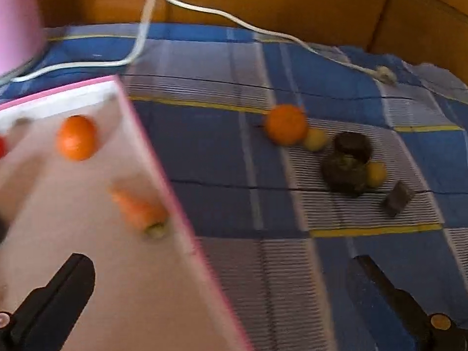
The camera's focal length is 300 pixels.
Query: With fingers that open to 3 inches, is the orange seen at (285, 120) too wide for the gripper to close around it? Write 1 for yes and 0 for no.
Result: 0
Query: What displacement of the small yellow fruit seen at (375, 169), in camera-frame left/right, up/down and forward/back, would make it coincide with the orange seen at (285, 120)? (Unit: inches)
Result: Left 3.6 inches, up 1.9 inches and forward 0.5 inches
